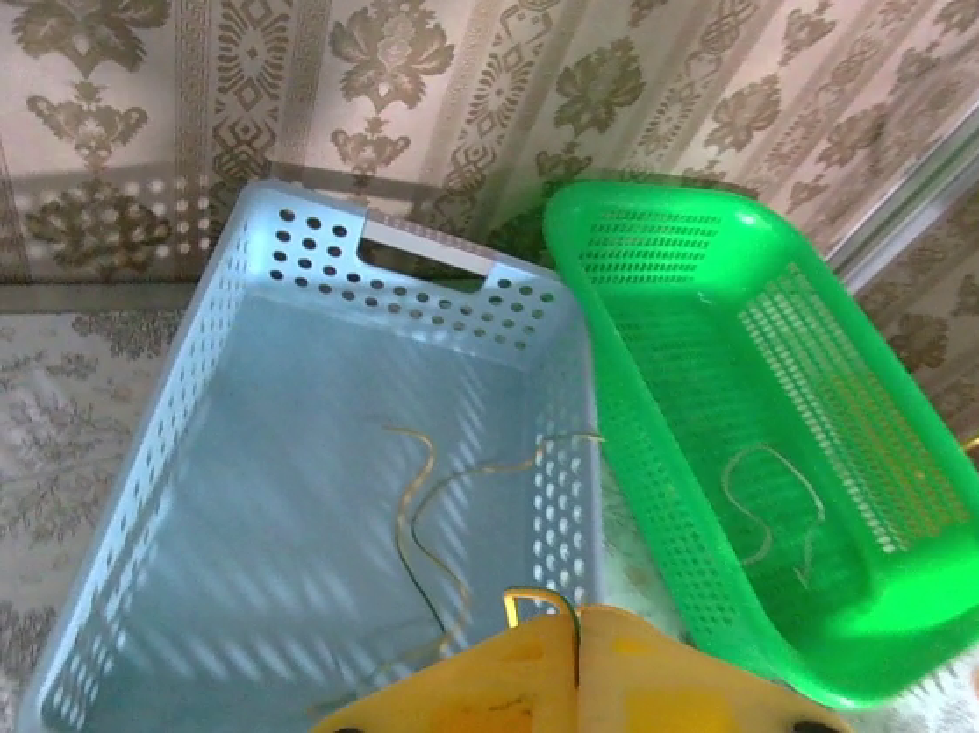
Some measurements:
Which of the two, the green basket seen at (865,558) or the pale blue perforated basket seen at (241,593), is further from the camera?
the green basket
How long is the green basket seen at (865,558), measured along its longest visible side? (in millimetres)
~372 millimetres
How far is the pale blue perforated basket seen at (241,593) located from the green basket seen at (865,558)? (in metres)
~0.439 metres
